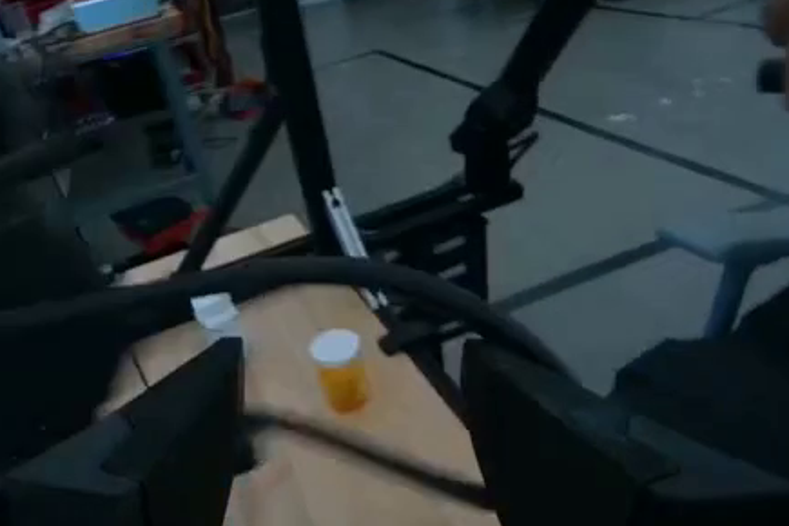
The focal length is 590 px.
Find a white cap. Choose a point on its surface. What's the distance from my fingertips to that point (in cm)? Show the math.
Where the fingertips would meet: at (365, 370), depth ≈ 11.0 cm
White cap: at (336, 343), depth ≈ 53.3 cm
Ahead = object depth - fingertip depth = 53.3 - 11.0 = 42.3 cm
Right of the fingertips ≈ 1.3 cm
Down from the fingertips ≈ 4.9 cm
Distance = sqrt(ahead^2 + right^2 + down^2) = sqrt(42.3^2 + 1.3^2 + 4.9^2) = 42.6 cm
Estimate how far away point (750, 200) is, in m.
2.186
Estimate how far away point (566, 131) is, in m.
3.003
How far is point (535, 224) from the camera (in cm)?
235.0
